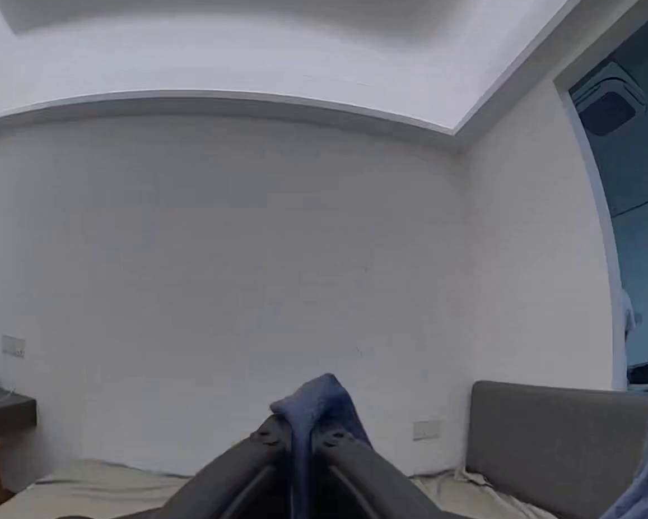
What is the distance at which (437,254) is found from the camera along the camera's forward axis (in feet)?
5.50

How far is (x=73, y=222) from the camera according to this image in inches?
52.13

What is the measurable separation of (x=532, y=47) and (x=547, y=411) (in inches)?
60.34

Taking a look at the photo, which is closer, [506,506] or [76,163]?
[506,506]

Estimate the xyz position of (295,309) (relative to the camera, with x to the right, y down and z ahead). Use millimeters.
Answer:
(-131, 231, 1453)

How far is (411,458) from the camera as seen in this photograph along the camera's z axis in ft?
4.52

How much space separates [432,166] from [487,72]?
0.66 metres

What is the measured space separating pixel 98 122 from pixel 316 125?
131.9 cm

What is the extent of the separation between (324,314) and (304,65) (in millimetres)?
1268

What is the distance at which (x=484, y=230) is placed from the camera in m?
1.65

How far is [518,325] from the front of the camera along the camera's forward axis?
1.31 m

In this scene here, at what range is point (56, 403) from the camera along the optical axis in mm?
1085

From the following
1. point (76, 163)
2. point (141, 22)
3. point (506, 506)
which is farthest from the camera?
point (76, 163)

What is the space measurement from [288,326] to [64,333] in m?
1.13

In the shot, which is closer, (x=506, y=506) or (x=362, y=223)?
(x=506, y=506)

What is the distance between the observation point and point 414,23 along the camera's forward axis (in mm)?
1208

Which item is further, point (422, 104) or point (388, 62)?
point (422, 104)

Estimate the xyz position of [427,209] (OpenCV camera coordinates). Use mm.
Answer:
(585, -283, 1734)

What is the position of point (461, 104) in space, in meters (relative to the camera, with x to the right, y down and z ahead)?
(0.794, -0.896, 1.605)

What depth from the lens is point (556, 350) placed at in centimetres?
106.6

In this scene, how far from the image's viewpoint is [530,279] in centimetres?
128.0

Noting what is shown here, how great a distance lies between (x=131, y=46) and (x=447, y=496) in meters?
2.74

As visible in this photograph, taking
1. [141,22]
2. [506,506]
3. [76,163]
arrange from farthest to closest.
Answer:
[76,163] > [141,22] > [506,506]
